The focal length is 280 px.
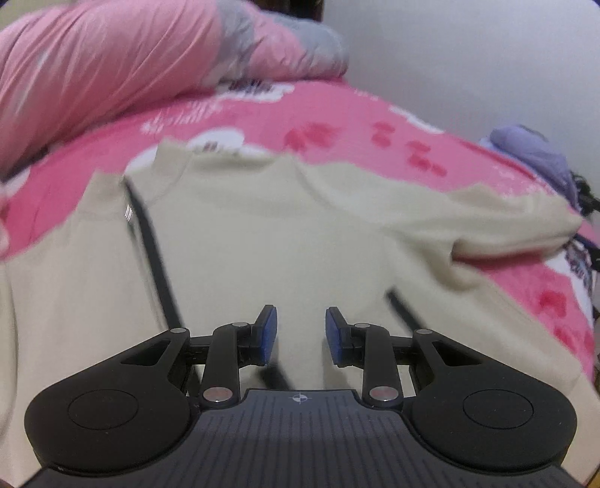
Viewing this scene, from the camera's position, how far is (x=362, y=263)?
216 millimetres

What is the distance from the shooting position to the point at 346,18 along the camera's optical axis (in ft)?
4.38

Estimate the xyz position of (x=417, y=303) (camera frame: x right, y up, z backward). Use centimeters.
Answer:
(9.0, -4.6, -19.9)

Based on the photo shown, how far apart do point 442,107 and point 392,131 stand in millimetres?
948

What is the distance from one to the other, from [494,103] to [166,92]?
4.248 feet

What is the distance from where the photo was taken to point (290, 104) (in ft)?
1.89

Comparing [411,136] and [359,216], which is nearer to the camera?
[359,216]

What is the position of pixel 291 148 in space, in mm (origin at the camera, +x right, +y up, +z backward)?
(-15, 147, -413)

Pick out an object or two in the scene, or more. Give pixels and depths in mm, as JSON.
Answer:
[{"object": "cream garment", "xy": [263, 248], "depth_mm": 233}, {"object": "dark strip", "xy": [150, 244], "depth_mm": 233}, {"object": "sleeve", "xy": [518, 229], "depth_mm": 261}, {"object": "pink blanket", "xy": [338, 124], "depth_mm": 509}, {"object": "white wall", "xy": [469, 68], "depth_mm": 940}]

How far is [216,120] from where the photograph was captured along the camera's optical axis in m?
0.47

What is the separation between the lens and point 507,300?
187 millimetres

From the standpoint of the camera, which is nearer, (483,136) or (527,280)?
(527,280)

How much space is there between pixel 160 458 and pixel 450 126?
1.51 meters

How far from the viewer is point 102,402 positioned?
4.4cm

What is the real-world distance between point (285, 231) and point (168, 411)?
0.20 m

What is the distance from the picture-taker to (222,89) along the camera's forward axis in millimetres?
623

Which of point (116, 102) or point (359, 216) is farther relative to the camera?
point (116, 102)

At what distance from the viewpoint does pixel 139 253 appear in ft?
0.73
